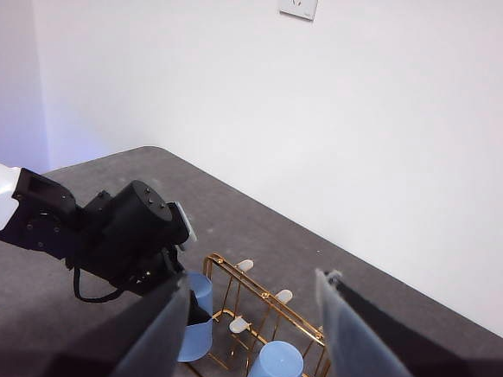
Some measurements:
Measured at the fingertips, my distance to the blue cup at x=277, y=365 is thirty-eight centimetres.
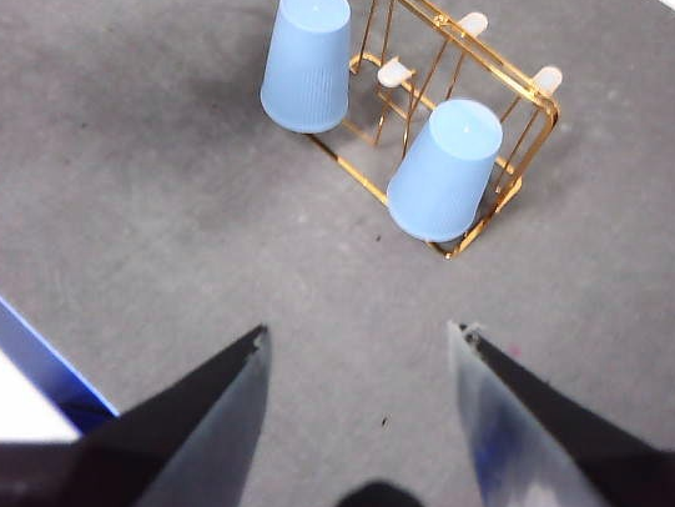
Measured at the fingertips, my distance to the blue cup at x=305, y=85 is thirty-seven centimetres.
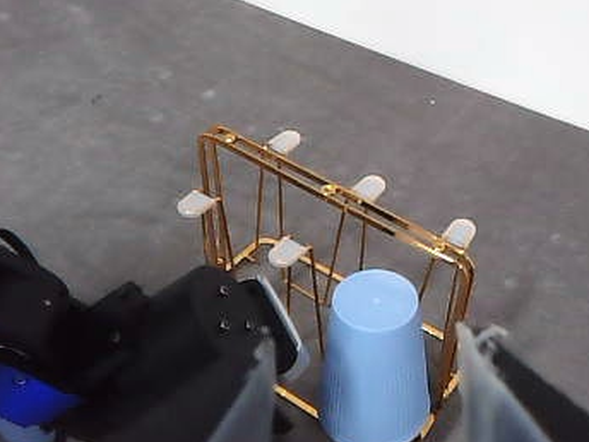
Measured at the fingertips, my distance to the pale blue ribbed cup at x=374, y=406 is thirty-nine centimetres.
